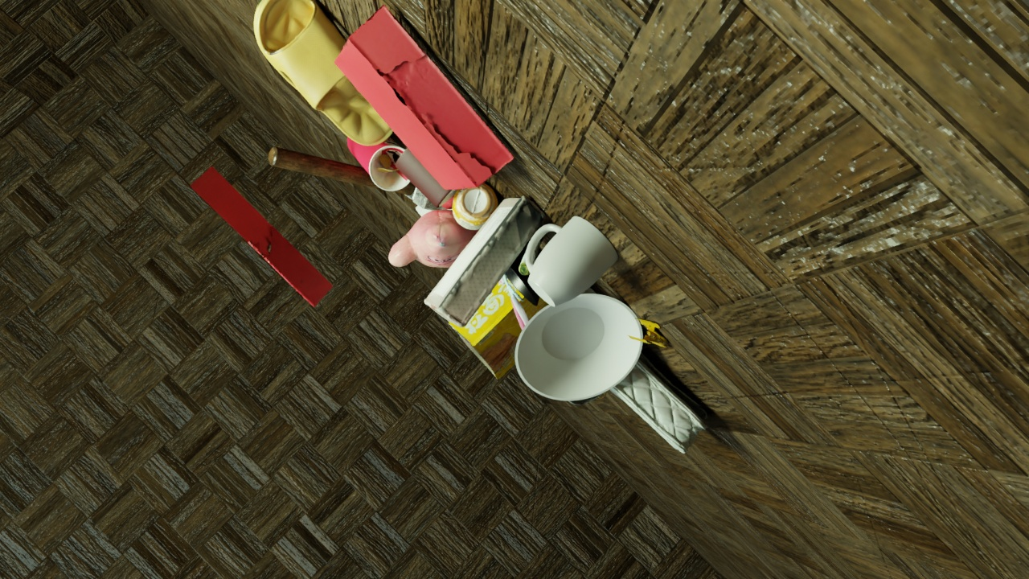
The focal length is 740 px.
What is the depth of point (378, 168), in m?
1.173
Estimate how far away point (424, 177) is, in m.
1.006
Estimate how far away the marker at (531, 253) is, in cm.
94.3
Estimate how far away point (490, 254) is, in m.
0.921
